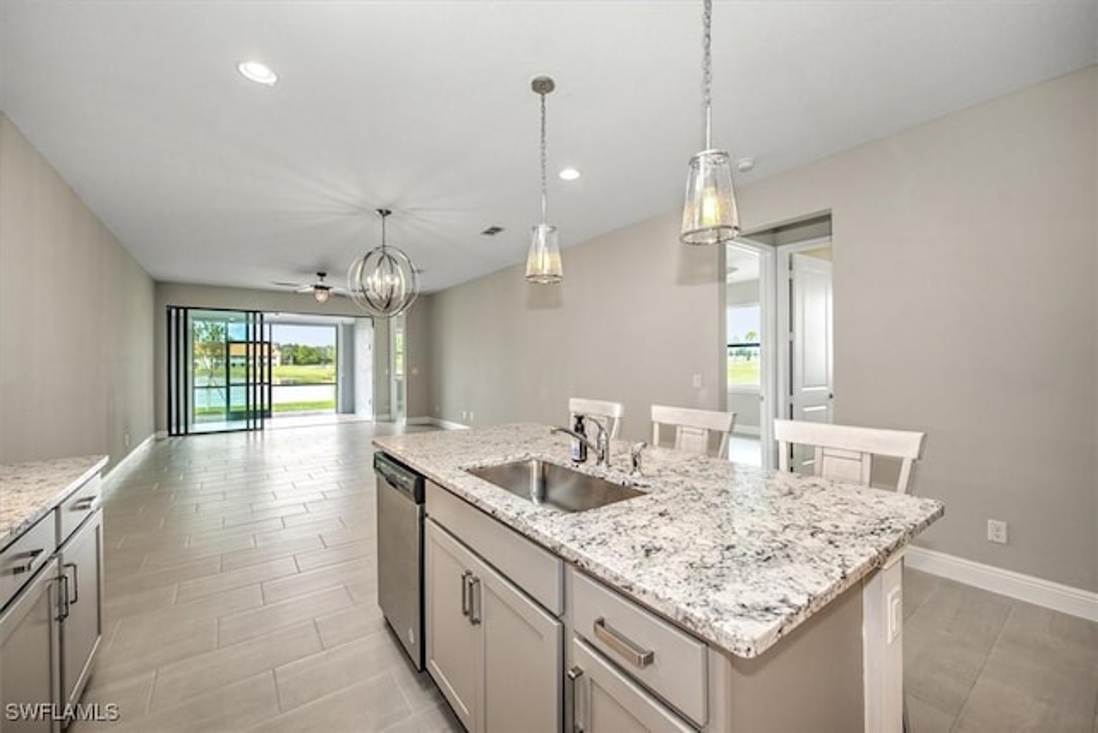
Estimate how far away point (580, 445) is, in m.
1.917
